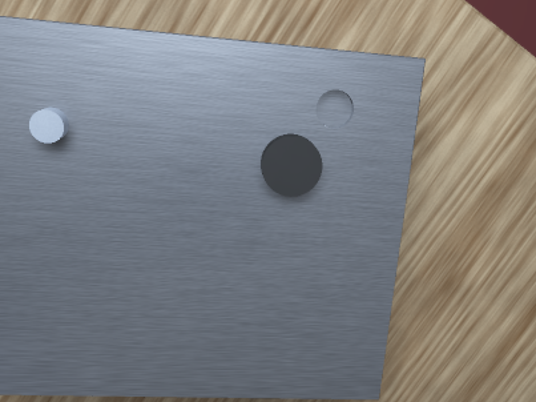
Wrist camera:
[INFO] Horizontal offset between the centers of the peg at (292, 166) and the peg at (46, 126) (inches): 4 inches
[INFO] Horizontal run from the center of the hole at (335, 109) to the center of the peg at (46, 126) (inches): 5 inches
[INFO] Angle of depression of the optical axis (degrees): 76 degrees
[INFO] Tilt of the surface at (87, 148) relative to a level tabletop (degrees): 0 degrees
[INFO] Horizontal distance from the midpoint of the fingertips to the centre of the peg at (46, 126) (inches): 4 inches
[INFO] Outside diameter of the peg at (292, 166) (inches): 1 inch
